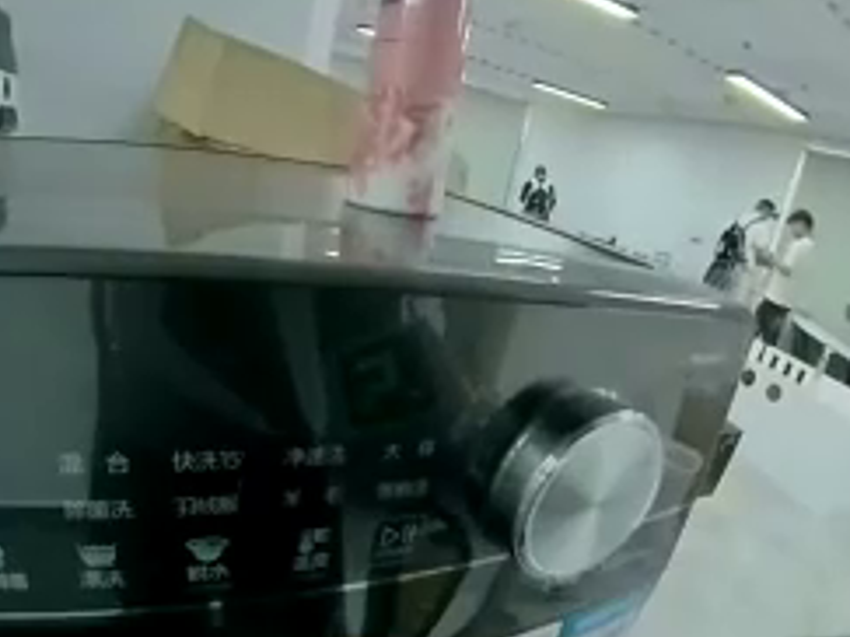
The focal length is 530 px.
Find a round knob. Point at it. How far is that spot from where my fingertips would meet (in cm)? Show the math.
Where the fingertips would meet: at (439, 631), depth ≈ 11.0 cm
Round knob: at (578, 481), depth ≈ 15.4 cm
Forward = object depth - fingertip depth = 15.4 - 11.0 = 4.4 cm
Right of the fingertips ≈ 4.5 cm
Down from the fingertips ≈ -2.5 cm
Total distance = sqrt(forward^2 + right^2 + down^2) = sqrt(4.4^2 + 4.5^2 + (-2.5)^2) = 6.8 cm
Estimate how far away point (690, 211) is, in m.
5.083
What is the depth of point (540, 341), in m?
0.149
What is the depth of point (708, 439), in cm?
21.3
